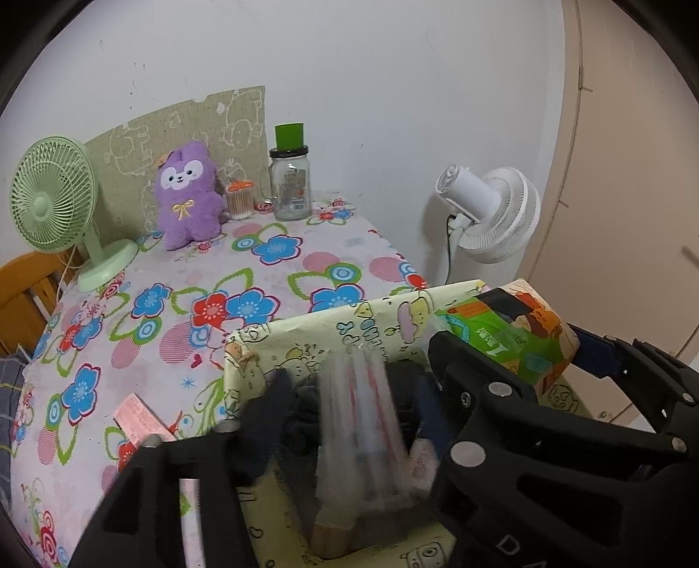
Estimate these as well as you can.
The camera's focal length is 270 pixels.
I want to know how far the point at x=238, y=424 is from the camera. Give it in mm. 72mm
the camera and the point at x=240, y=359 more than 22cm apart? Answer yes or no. no
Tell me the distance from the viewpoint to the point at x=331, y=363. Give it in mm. 170mm
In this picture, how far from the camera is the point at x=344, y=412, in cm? 13.9cm
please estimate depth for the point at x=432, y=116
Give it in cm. 56.2cm
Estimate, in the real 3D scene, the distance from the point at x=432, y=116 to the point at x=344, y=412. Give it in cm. 73.4cm
